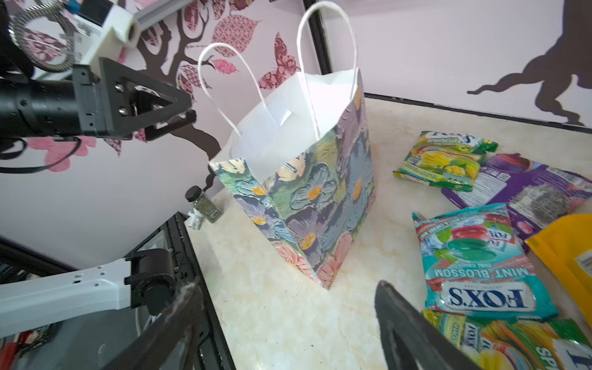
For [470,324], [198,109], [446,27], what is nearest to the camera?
[470,324]

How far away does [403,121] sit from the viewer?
1.864 ft

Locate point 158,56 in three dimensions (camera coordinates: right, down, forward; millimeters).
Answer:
(-328, -284, 527)

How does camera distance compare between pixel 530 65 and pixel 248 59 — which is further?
pixel 248 59

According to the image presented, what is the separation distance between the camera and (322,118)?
32.1 centimetres

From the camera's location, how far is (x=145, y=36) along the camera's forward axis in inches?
19.69

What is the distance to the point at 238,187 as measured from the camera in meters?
0.27

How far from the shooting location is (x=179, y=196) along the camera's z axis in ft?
2.27

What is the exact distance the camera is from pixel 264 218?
307 millimetres

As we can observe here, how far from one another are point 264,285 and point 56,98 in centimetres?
39.5

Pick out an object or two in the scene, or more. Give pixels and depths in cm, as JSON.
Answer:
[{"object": "herb jar", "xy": [203, 205], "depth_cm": 55.7}]

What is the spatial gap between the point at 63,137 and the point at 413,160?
558mm

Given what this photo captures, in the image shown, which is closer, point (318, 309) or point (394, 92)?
point (318, 309)

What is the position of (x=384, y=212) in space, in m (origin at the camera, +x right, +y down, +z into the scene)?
(0.196, 0.071, 0.419)

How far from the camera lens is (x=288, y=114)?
0.34m

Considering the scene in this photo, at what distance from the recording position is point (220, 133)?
691mm

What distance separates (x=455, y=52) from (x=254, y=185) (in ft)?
1.89

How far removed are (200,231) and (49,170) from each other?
1.213 feet
